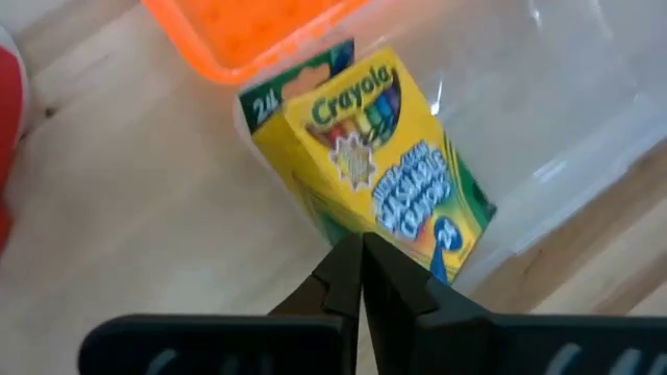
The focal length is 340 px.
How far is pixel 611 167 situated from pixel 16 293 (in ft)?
1.157

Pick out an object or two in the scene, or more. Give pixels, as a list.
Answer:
- yellow-and-green crayon box (370, 156)

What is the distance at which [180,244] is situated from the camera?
0.185 m

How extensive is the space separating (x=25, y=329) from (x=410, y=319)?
0.217 meters

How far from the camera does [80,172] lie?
6.89 inches

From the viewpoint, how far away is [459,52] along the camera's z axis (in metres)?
0.196

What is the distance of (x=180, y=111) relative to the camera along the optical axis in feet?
0.590

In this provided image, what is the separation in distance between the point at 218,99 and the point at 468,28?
0.149 m

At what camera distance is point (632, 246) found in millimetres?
219

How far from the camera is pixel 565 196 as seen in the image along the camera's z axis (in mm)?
210

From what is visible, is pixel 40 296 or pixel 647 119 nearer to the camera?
pixel 40 296

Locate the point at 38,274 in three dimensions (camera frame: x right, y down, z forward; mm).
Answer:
(-158, 45, 177)

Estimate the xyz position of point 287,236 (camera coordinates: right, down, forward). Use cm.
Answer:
(-2.7, 2.6, 19.0)

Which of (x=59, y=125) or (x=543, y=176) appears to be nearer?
(x=59, y=125)

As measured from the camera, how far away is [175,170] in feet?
0.599

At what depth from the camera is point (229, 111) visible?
181 mm

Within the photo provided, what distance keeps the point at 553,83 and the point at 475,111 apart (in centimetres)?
5.5
